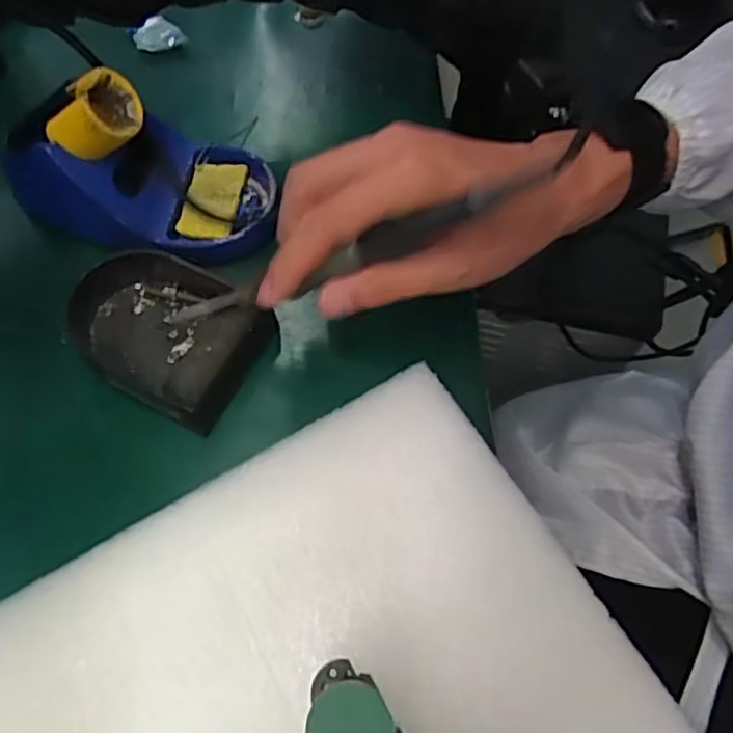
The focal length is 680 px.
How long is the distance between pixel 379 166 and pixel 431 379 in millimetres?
106

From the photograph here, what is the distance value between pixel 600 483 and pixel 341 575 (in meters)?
0.250

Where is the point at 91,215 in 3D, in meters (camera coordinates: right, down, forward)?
(-0.156, -0.086, 0.388)

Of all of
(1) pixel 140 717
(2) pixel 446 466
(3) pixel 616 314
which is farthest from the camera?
(3) pixel 616 314

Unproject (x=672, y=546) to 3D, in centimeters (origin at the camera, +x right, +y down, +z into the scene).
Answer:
(19.7, 11.6, 44.2)

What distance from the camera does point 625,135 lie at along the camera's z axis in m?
0.350

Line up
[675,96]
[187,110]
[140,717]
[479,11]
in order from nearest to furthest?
[140,717] → [675,96] → [479,11] → [187,110]

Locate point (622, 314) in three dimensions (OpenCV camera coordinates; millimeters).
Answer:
(254, -52, 679)

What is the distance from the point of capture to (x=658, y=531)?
44.6 centimetres

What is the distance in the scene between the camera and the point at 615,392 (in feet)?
1.795

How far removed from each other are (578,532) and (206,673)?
0.912ft

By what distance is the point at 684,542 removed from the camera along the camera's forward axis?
0.441m

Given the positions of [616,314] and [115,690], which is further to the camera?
[616,314]

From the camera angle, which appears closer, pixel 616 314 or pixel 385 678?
pixel 385 678

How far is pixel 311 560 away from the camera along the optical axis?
301 millimetres

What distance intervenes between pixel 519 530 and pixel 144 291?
24.5cm

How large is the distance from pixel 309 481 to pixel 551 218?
171 millimetres

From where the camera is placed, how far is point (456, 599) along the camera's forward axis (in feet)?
0.971

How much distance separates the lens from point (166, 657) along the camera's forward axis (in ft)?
0.936

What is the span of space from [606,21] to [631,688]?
0.932 m

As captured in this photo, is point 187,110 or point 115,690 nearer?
point 115,690

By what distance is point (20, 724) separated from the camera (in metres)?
0.278

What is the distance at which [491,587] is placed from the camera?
0.976 ft
